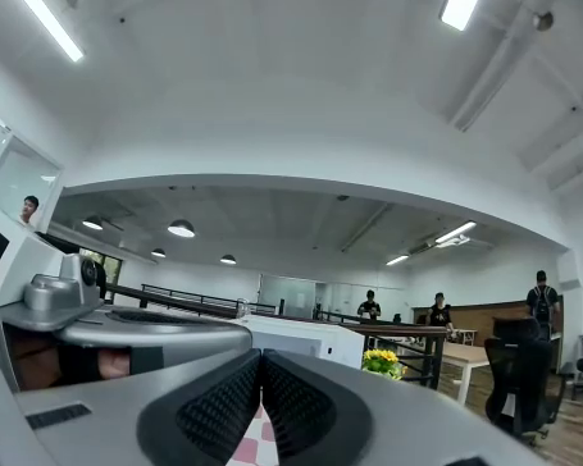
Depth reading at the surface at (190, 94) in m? 2.15 metres
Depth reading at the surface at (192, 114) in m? 2.03 metres
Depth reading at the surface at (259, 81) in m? 2.19 metres
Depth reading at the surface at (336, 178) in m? 1.69 metres
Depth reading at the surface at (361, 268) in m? 6.31 metres
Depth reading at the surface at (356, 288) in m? 6.09 metres
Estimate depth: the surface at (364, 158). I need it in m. 1.80 metres
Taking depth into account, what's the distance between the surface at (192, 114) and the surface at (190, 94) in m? 0.47 metres
